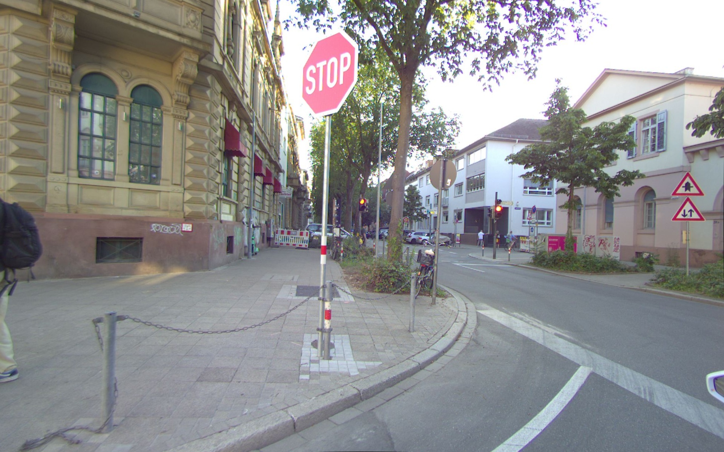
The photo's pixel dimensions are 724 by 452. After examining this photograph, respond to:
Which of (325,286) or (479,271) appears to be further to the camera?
(479,271)

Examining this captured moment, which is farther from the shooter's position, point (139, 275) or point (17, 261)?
point (139, 275)

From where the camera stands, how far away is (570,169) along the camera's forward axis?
15381 millimetres

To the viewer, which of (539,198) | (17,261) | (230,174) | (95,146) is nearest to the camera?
(17,261)

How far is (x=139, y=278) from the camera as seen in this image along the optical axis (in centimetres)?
792

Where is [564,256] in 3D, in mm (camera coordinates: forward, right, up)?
(16363, 8815, -1174)

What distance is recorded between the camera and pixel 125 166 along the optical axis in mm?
8492

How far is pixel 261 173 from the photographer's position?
56.3 ft

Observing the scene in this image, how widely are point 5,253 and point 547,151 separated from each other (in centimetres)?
1800

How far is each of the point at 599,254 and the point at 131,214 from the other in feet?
65.9

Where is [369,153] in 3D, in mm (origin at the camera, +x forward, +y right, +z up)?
(27603, 359, 5366)

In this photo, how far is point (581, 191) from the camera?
23629 mm

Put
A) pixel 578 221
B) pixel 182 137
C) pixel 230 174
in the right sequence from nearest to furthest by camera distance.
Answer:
pixel 182 137
pixel 230 174
pixel 578 221

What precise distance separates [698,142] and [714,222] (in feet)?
11.5

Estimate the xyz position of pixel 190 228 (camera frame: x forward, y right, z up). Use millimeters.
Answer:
(9291, -4351, 12)

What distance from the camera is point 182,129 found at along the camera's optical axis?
30.1ft

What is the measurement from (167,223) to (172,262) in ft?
3.01

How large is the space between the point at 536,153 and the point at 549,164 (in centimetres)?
78

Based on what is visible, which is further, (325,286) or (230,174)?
(230,174)

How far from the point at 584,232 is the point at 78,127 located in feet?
70.9

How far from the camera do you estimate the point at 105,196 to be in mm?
8144

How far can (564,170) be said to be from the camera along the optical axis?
1612cm

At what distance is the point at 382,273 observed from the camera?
8.31m
